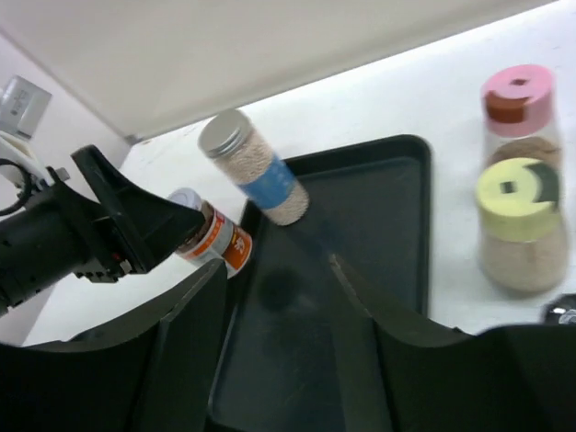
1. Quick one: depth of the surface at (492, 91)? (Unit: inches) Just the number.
10.9
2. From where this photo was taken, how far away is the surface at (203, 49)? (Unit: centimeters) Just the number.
63.1
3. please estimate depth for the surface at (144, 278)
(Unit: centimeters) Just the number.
56.3
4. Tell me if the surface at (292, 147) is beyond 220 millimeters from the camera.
Yep
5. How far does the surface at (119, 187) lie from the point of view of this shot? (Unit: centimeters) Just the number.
26.9
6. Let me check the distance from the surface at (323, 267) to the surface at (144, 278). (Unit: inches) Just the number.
12.3
